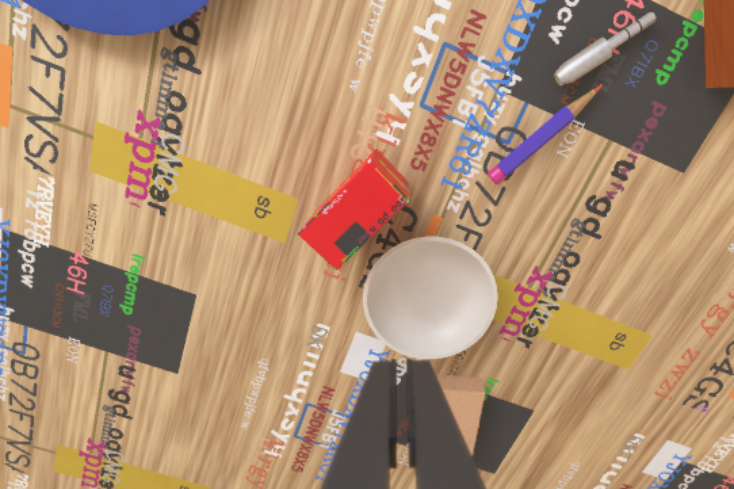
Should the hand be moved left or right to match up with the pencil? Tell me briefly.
Measured against the claw, the pencil lies right.
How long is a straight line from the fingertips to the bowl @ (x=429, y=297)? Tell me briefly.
The bowl @ (x=429, y=297) sits 0.225 m from the gripper's fingertips.
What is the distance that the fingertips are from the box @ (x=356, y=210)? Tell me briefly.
From the end effector fingertips to the box @ (x=356, y=210) it is 0.158 m.
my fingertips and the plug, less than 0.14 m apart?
no
